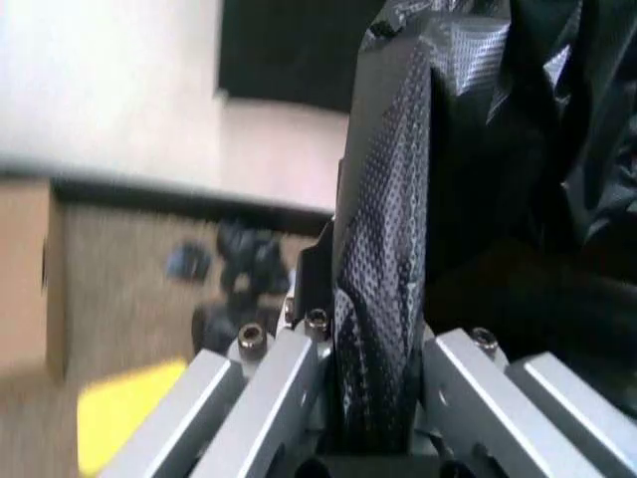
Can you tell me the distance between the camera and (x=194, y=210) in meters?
0.501

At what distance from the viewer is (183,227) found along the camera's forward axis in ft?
1.650

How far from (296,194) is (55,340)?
0.336 m

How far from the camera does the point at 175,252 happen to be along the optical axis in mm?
480

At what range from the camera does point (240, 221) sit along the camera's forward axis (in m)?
0.528

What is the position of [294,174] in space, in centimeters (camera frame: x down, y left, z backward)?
(-7.7, 3.5, -49.3)

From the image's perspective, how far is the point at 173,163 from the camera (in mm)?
446

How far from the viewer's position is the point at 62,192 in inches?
17.32

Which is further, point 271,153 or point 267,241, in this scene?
point 267,241

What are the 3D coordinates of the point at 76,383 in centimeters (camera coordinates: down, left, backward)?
(12.0, 27.4, -36.1)

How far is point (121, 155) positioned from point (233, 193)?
153mm

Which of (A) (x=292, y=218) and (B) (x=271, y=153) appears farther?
(A) (x=292, y=218)

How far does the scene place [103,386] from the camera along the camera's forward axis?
343 mm

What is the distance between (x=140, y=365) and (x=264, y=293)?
18.0 centimetres

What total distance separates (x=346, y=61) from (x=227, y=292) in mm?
293

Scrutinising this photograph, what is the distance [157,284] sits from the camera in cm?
44.9

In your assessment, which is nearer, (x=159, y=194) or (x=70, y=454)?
(x=70, y=454)
